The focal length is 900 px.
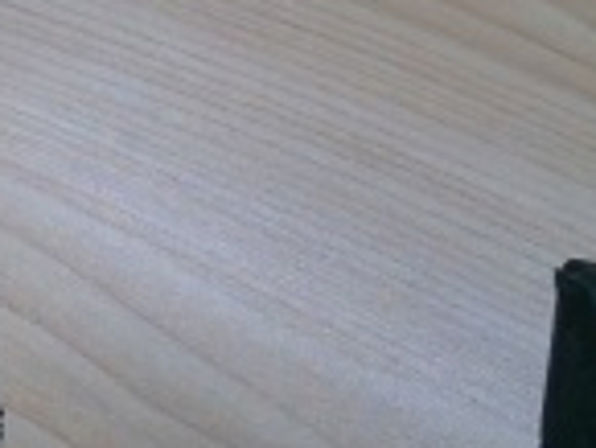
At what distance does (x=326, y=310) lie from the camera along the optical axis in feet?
0.556

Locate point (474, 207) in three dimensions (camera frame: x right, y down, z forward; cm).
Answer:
(3.4, -0.3, 18.1)

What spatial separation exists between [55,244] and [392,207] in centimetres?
6.8

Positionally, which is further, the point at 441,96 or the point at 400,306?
the point at 441,96

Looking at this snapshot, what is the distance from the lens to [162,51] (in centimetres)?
20.1

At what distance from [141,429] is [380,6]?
110 mm

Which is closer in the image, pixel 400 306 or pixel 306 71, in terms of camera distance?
pixel 400 306

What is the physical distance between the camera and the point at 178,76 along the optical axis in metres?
0.198

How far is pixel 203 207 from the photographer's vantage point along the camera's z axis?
0.180 metres

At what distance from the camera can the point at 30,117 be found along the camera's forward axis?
0.630 ft

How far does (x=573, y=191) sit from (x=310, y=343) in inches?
2.42

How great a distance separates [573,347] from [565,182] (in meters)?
0.092

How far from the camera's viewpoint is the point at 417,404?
0.526 ft

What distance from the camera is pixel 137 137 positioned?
18.9 centimetres

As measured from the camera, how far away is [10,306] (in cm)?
16.9

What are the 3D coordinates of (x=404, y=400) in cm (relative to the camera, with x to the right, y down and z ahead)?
(1.9, 3.1, 16.1)

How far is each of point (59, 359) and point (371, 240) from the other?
64mm

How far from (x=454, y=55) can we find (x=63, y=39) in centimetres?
8.8

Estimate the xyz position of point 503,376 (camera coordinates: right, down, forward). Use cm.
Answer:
(3.6, 2.7, 16.4)

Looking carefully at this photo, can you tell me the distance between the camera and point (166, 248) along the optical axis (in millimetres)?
176
